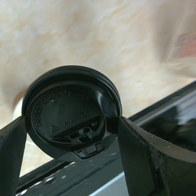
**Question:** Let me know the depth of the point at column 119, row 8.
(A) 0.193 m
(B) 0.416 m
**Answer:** B

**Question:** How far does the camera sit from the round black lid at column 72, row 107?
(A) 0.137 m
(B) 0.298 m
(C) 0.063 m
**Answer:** A

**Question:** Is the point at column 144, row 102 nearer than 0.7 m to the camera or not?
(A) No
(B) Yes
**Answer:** B

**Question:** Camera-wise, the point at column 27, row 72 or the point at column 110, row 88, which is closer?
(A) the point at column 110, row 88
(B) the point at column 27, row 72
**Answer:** A

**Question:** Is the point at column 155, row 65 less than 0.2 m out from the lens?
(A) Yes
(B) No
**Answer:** B

